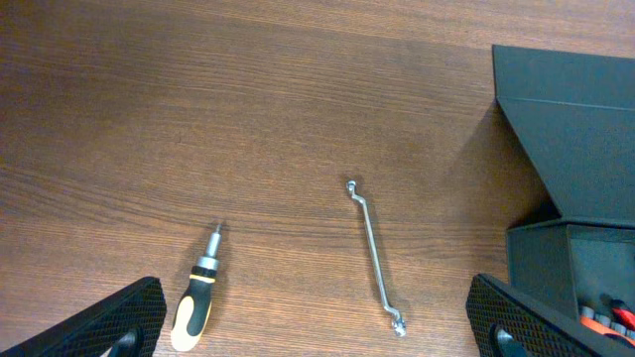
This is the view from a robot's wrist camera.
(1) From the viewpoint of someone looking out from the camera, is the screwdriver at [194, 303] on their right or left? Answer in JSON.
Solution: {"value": "left"}
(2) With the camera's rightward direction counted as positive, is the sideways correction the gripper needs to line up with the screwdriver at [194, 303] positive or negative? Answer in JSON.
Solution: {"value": "negative"}
